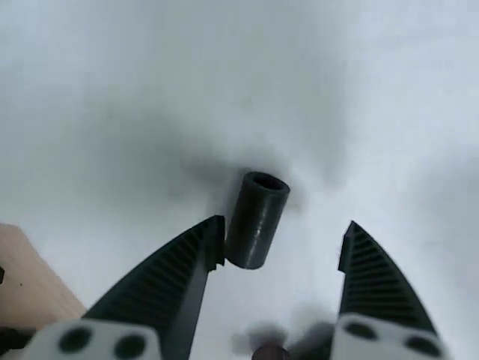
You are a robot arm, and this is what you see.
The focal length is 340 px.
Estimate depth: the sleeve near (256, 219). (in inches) Around 4.7 in.
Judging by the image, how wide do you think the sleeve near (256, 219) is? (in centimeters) Around 1.7 cm.
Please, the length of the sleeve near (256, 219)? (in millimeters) Around 36 mm.
